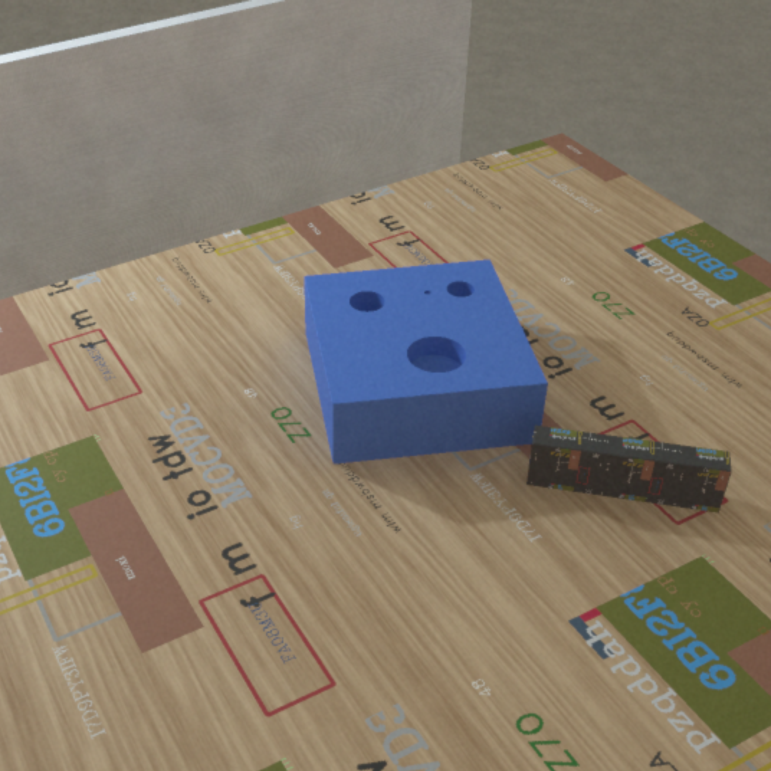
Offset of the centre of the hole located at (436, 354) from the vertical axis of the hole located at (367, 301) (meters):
0.089
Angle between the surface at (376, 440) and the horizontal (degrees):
90
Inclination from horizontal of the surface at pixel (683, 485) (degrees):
90
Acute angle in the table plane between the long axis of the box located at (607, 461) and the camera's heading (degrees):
81
